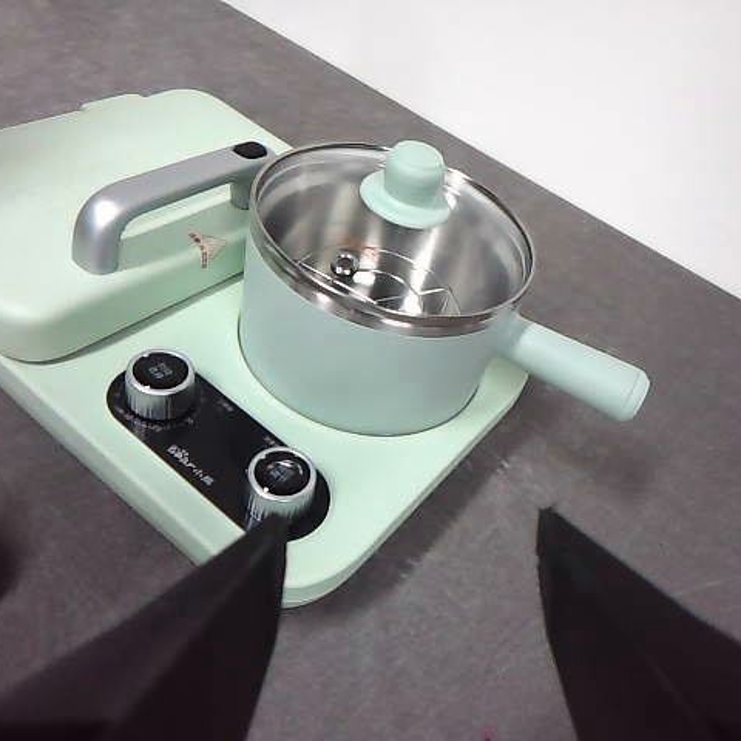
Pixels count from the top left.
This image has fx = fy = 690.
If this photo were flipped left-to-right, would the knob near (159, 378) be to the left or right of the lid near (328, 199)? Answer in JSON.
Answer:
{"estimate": "right"}
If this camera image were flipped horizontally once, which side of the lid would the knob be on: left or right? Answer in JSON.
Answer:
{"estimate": "right"}
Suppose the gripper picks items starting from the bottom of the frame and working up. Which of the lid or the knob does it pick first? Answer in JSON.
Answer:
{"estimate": "the knob"}
